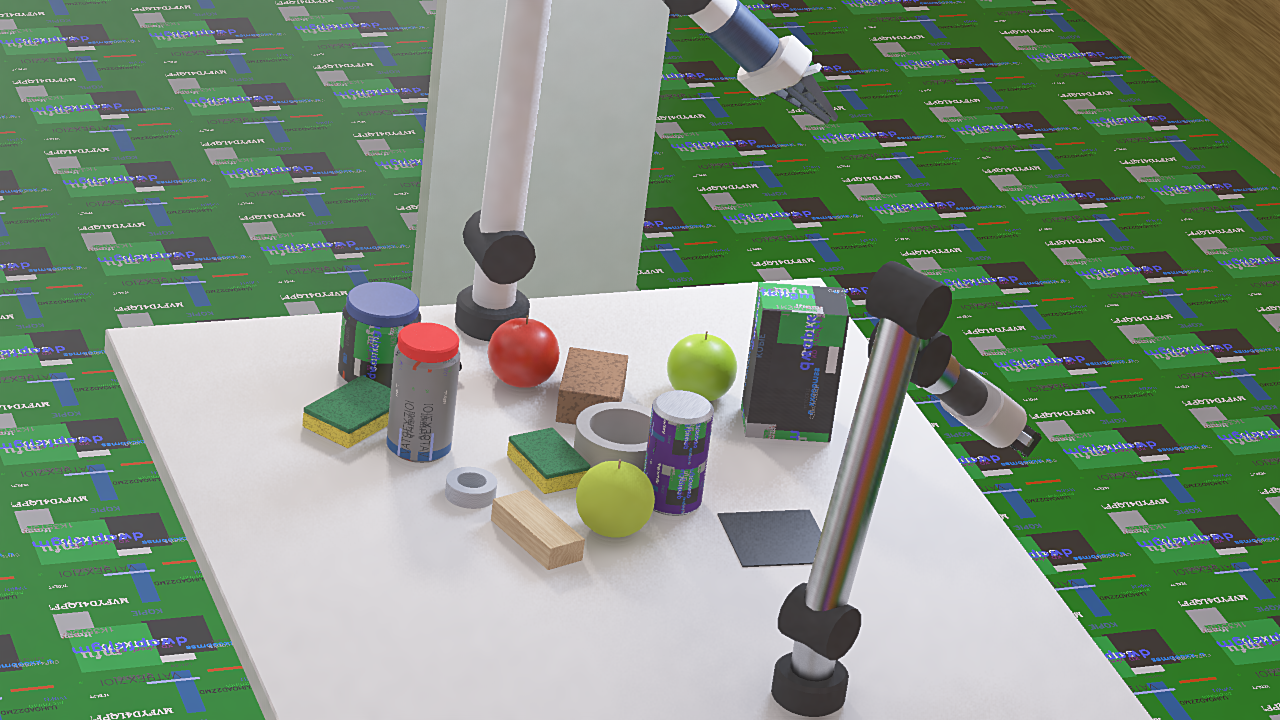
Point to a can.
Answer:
(678, 451)

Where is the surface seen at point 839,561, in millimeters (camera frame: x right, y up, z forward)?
(195, -197, 3849)

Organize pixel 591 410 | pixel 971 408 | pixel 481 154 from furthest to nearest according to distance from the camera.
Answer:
pixel 481 154 > pixel 591 410 > pixel 971 408

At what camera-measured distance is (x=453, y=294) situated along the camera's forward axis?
20.148 ft

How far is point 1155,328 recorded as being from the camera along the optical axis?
260.72 inches

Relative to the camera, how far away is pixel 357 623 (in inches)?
156.27

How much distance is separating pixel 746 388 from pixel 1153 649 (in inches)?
61.31

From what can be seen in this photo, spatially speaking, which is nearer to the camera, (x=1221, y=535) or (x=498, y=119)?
(x=498, y=119)

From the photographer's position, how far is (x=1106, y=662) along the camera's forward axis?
4.056 m

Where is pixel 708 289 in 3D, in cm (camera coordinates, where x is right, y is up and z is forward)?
(8.1, 8.4, 466.5)

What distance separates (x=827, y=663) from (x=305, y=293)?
264.9 cm

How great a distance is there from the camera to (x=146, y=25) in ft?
23.697

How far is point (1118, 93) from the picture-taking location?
742.2 centimetres

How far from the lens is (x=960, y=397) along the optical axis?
393.3cm

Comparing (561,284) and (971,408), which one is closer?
(971,408)

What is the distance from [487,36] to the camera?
5927 millimetres

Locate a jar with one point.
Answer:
[423, 392]

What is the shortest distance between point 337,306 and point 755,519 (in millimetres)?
2265

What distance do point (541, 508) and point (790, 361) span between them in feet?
1.181
